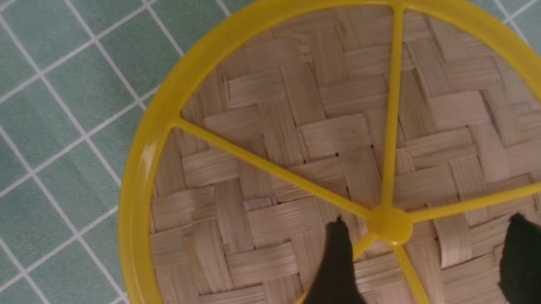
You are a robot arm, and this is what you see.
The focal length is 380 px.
### What's the camera's distance to the spot at pixel x=32, y=43 (cm)? No need to be exact.
23 centimetres.

### The spot at pixel x=81, y=281 is how far from the camera (cm)? No need to be exact.
22 centimetres.

### Measure how far the spot at pixel x=65, y=166 and the spot at pixel x=356, y=140 are from each other. In cm, please. No need to be exact.
17 centimetres.

### Tell me the distance between the camera and the spot at pixel x=64, y=79. In cm, please. No need to be exact.
23 centimetres.

### How far off is the spot at pixel x=88, y=221 from whoever took this picture (cm)? No need to be exact.
22 centimetres.

### What is the Euclidean distance between the spot at pixel x=81, y=281 and the spot at pixel x=88, y=221 (cm)? No need to be exact.
3 centimetres.

